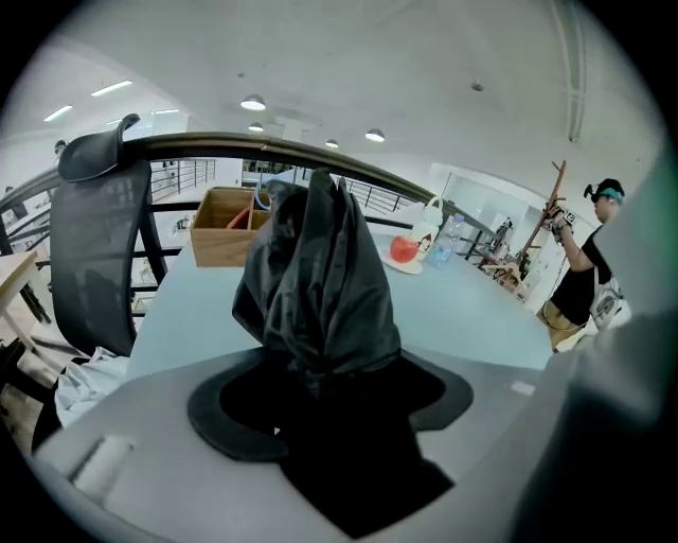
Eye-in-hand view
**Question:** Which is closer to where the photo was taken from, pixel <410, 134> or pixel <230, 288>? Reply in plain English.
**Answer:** Going with pixel <230, 288>.

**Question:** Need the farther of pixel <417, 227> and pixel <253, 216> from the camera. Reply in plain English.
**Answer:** pixel <417, 227>

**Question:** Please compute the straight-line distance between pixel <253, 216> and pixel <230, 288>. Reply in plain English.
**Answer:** 145 mm or so.

